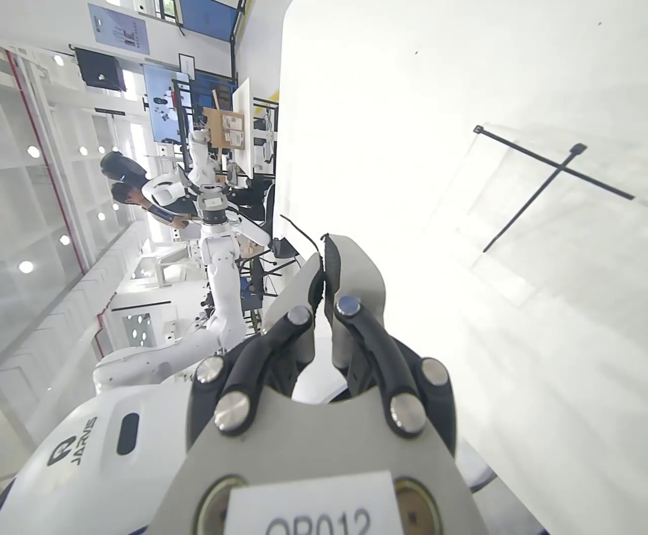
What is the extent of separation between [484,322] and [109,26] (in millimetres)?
6626

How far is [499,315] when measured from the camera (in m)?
0.198

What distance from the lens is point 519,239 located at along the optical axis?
0.180m

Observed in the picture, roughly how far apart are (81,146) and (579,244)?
22.948 feet

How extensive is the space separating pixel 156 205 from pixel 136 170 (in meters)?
0.266

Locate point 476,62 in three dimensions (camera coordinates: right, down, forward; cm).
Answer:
(12.9, -16.9, 19.6)

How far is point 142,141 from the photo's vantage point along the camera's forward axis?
4877 mm

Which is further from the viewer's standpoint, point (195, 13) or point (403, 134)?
point (195, 13)

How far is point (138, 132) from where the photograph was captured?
4798 millimetres

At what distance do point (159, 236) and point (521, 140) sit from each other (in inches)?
278.67

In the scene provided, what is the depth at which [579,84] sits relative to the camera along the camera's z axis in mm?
144

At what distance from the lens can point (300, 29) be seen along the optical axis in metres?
0.512

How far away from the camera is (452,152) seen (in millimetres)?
224

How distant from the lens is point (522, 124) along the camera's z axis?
173 mm

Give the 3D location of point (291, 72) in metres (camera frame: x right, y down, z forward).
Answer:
(-0.092, -0.473, 0.577)

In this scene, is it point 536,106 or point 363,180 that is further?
point 363,180

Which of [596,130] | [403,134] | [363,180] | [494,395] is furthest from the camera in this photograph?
[363,180]

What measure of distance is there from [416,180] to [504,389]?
221 millimetres

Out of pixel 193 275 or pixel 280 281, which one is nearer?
pixel 280 281

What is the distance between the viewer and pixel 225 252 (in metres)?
0.646

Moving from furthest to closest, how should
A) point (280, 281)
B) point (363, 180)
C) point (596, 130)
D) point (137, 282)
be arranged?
point (137, 282), point (280, 281), point (363, 180), point (596, 130)

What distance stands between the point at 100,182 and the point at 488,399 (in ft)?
23.122

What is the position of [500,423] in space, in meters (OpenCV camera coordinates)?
(0.155, 0.149, 0.203)
